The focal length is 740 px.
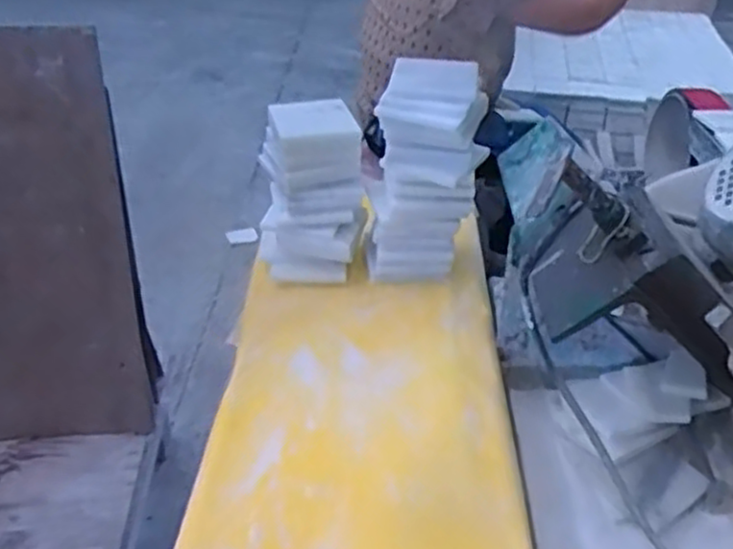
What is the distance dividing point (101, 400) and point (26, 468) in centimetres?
18.8

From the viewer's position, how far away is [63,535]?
4.249 feet

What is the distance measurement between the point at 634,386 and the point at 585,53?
5.872ft

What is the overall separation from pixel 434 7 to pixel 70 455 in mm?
1170

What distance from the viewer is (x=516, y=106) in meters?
1.99

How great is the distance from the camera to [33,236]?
139.7 cm

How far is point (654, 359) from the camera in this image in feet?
2.90

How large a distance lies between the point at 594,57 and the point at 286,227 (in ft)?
5.70

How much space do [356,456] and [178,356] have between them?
1419 mm

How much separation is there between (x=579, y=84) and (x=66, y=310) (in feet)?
5.17

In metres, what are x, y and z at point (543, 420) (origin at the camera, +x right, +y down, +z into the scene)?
(0.211, 0.175, 0.882)

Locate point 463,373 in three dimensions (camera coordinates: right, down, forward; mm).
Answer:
(112, 114, 848)

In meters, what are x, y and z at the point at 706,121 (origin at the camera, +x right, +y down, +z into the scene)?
(0.691, -0.311, 1.500)

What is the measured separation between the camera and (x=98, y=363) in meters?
1.49

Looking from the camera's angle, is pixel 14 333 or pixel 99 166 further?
pixel 14 333

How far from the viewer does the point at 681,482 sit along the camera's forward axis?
799 millimetres

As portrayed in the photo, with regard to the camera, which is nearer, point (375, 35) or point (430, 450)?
point (430, 450)

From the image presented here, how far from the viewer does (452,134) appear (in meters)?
0.85

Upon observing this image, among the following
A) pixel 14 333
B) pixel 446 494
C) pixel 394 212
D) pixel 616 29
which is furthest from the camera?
pixel 616 29

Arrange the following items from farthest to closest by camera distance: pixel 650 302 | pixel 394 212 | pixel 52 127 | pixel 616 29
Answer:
pixel 616 29
pixel 52 127
pixel 394 212
pixel 650 302

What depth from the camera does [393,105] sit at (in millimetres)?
843

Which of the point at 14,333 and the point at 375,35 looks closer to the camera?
the point at 14,333

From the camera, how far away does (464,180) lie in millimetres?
890
